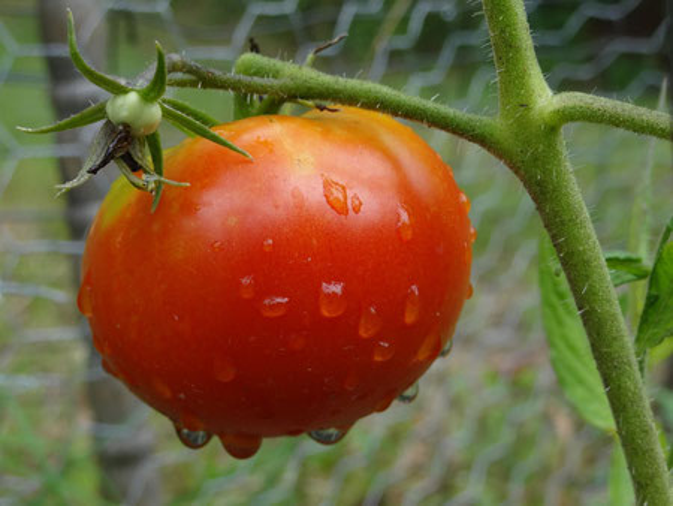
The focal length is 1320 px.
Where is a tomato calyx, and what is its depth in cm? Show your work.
Pixel: (132, 126)
Edge pixels: (21, 129), (249, 156)
Apparent span = √((249 − 21)² + (156 − 129)²) = 230 px
Physical span ≈ 3.8 cm
Distance = focal length × physical span / apparent span = 1320 × 3.8 / 230 = 21.8 cm
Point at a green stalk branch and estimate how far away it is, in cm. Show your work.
Pixel: (335, 92)
Edge pixels: (171, 59), (497, 127)
Apparent span = √((497 − 171)² + (127 − 59)²) = 333 px
Physical span ≈ 6.0 cm
Distance = focal length × physical span / apparent span = 1320 × 6.0 / 333 = 23.8 cm
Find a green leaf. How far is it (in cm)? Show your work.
Pixel: (570, 345)
Edge pixels: (540, 238), (598, 427)
Apparent span = √((598 − 540)² + (427 − 238)²) = 198 px
Physical span ≈ 4.7 cm
Distance = focal length × physical span / apparent span = 1320 × 4.7 / 198 = 31.3 cm
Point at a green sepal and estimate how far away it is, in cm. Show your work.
Pixel: (198, 127)
Edge pixels: (160, 105), (250, 157)
Apparent span = √((250 − 160)² + (157 − 105)²) = 104 px
Physical span ≈ 1.8 cm
Distance = focal length × physical span / apparent span = 1320 × 1.8 / 104 = 22.8 cm
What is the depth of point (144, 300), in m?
0.237
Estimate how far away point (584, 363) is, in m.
0.316
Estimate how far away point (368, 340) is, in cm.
23.6
